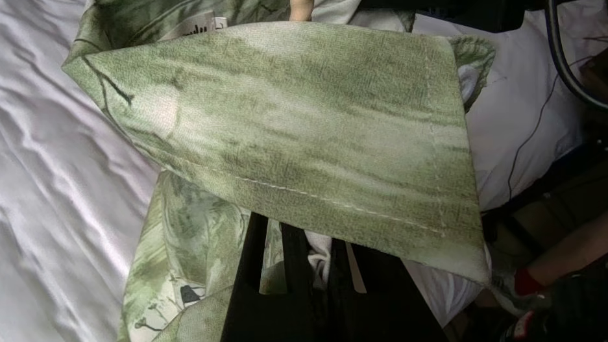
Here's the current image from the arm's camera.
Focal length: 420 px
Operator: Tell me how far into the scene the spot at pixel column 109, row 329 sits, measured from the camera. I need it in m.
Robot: The spot at pixel column 109, row 329 sits about 0.359 m away.
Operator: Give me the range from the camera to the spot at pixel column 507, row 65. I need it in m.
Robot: 1.166 m.
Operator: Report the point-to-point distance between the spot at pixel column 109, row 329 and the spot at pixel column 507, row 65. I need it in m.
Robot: Just about 1.153 m.
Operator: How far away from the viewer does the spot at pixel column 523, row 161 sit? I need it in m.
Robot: Close to 1.235 m.
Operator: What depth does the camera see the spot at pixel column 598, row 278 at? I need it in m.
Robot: 0.461 m or so.
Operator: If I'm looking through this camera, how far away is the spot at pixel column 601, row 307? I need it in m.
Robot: It's 0.449 m away.
